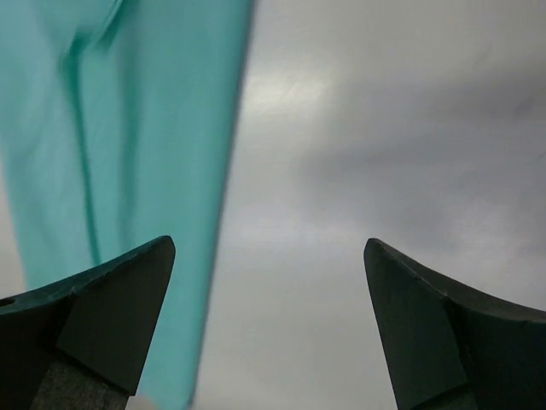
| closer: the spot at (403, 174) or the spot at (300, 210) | The spot at (403, 174) |
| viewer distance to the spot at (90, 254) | 0.34 meters |
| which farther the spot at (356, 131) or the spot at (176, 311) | The spot at (176, 311) |
